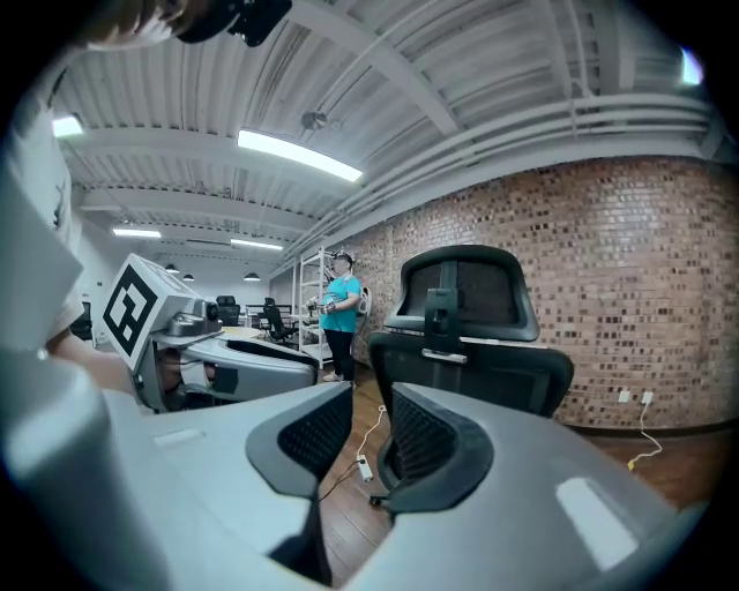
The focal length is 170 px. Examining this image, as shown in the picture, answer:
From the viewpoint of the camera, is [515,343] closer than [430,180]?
Yes

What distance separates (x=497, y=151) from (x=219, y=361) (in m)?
2.199

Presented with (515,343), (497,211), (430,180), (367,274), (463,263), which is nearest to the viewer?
(515,343)

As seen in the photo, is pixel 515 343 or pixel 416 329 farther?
pixel 416 329

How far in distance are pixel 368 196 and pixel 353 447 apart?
2852 millimetres

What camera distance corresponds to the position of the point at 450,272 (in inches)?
13.01

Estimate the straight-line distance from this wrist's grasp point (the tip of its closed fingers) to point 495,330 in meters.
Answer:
0.286

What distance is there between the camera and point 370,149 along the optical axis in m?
1.823

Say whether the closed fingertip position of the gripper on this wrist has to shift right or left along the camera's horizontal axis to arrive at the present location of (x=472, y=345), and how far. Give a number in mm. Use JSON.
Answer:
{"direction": "right", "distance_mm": 198}

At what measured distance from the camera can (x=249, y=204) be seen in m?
2.834

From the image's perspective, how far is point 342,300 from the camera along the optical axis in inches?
78.29

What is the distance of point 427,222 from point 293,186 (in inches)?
90.88

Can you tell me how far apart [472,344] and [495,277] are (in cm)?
14.0

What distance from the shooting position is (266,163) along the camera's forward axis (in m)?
1.732

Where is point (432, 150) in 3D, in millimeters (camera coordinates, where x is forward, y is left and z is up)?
(1369, -597, 1424)

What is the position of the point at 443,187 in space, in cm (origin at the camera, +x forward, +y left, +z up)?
(183.1, -88.0, 131.3)

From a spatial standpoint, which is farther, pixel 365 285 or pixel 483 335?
pixel 365 285

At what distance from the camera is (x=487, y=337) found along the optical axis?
0.277 metres

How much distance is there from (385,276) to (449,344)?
227.4 centimetres

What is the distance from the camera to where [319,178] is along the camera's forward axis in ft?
6.857

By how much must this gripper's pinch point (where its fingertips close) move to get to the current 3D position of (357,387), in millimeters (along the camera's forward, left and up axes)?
(2013, 178, -1150)

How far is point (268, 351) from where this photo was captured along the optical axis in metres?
0.162

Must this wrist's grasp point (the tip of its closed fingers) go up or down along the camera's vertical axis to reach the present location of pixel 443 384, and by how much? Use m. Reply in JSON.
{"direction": "down", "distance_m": 0.145}

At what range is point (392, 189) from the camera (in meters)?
2.035

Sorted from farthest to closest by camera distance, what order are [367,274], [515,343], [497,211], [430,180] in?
[367,274], [430,180], [497,211], [515,343]

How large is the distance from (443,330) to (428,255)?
165 mm

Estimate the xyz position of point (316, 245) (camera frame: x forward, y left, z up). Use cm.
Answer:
(445.4, 146.2, 134.5)
